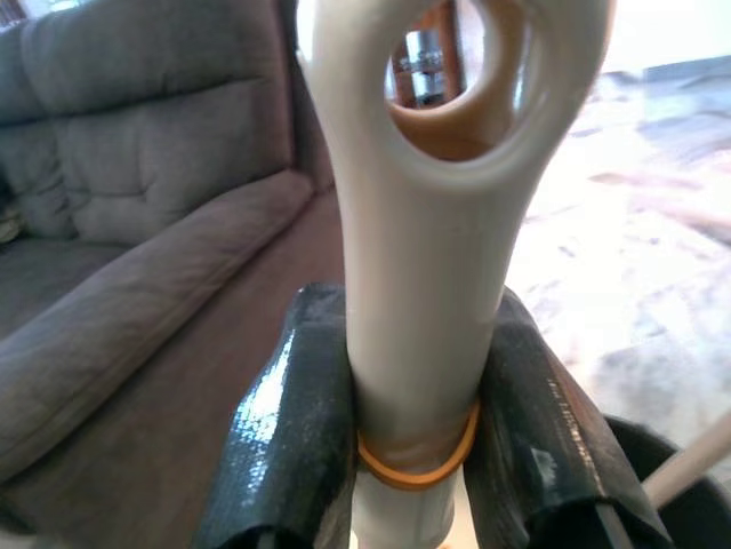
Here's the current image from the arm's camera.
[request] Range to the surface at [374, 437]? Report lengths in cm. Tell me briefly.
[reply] The range from the camera to the surface at [374, 437] is 6.8 cm.
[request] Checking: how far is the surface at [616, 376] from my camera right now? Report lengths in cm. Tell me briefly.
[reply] The surface at [616, 376] has a depth from the camera of 99.1 cm.
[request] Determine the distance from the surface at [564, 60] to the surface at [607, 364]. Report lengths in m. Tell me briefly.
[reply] The estimated distance from the surface at [607, 364] to the surface at [564, 60] is 1.106 m.
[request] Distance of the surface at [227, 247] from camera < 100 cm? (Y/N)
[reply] Y.
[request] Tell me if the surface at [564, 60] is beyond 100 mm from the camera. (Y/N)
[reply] N.
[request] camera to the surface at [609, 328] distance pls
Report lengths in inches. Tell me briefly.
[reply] The surface at [609, 328] sits 43.5 in from the camera.
